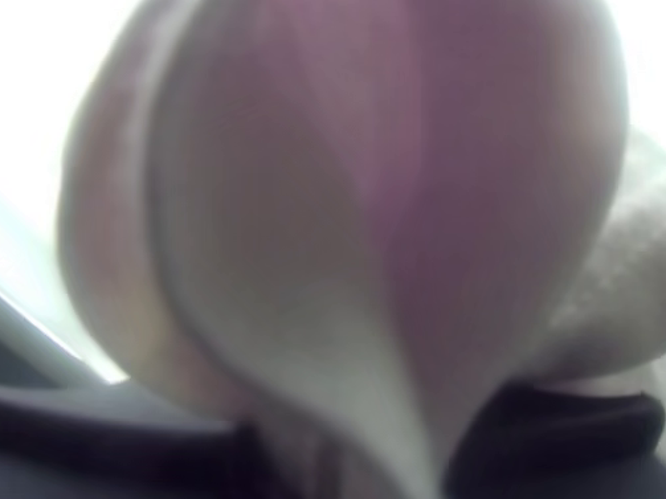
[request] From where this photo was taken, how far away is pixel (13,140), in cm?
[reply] About 61.5 cm
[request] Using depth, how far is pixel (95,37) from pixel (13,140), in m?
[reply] About 0.300 m
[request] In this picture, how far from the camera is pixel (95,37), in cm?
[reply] About 46.3 cm
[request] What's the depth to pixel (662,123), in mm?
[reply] About 401 mm
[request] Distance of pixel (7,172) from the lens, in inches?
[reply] About 26.7 in
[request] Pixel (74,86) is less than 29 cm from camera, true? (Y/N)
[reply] N
